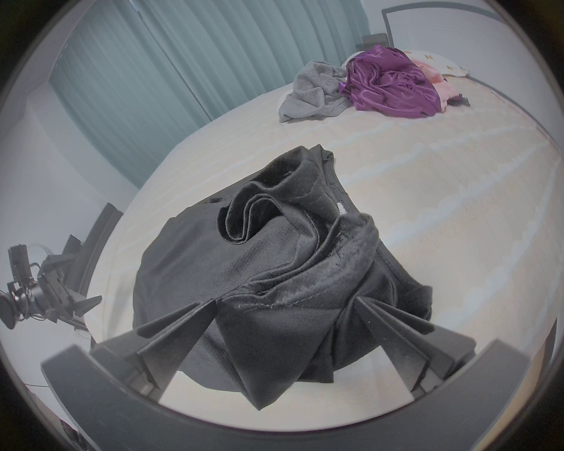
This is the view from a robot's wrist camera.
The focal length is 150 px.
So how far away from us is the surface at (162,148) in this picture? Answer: That's 52.9in.
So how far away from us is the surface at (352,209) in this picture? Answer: That's 5.1in.
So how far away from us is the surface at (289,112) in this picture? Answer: That's 11.0in.
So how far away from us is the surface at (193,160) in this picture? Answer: That's 17.6in.
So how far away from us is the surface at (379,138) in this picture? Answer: That's 6.7in.
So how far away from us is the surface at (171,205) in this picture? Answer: That's 11.9in.
